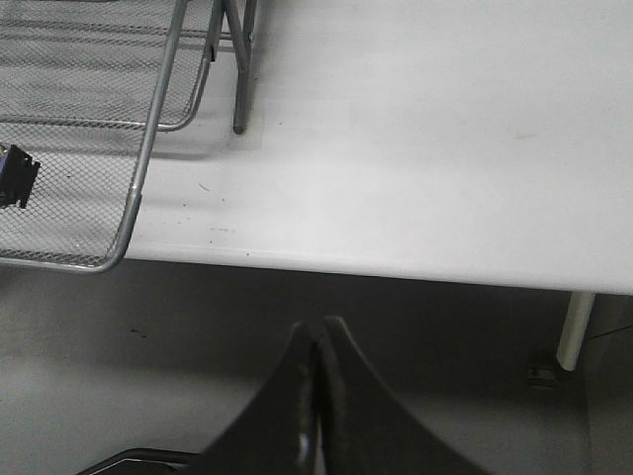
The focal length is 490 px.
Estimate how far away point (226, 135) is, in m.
0.429
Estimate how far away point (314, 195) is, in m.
0.405
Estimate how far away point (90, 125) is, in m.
0.391
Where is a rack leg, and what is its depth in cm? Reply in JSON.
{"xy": [239, 69], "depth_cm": 43.0}
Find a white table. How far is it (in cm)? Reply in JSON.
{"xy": [415, 148], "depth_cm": 41.4}
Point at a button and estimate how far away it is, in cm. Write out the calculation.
Pixel: (18, 177)
Opposite edges: (20, 148), (20, 207)
Span in the image = 207 − 148 = 59 px
Physical span ≈ 3.8 cm
Distance from the camera = focal length × physical span ÷ span in the image = 490 × 3.8 ÷ 59 = 31.6 cm
